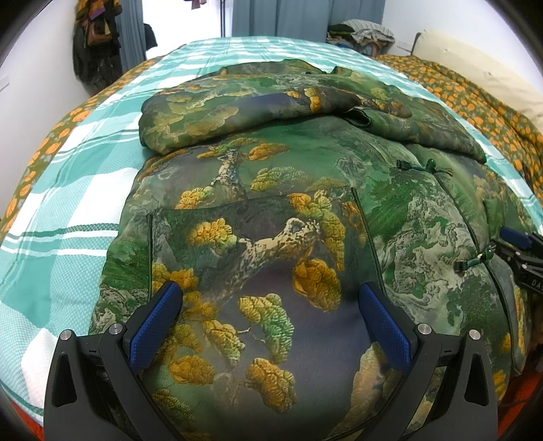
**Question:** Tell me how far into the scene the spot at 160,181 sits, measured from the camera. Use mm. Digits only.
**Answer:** 138

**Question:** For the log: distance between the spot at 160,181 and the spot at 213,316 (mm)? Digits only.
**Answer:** 105

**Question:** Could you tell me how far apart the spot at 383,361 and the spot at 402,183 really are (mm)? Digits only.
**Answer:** 121

